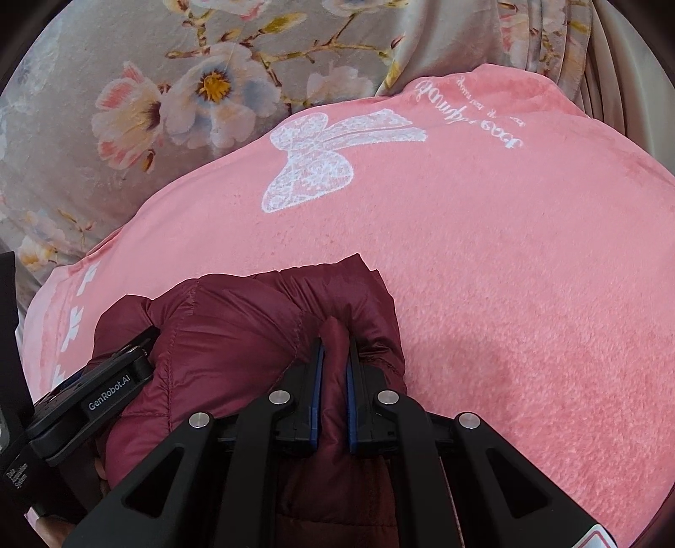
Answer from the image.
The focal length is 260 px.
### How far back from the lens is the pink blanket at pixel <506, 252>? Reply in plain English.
Estimated at 14 centimetres.

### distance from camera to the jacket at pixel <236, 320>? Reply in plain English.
It's roughly 12 centimetres from the lens.

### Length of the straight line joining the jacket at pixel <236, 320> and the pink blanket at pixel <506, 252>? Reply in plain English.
16 centimetres or so.

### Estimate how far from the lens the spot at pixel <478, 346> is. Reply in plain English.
11 centimetres or so.

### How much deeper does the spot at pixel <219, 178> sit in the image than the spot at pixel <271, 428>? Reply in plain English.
Looks like 30 centimetres.

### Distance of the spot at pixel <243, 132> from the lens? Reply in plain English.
Around 41 centimetres.

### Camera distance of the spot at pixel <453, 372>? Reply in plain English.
The depth is 11 centimetres.

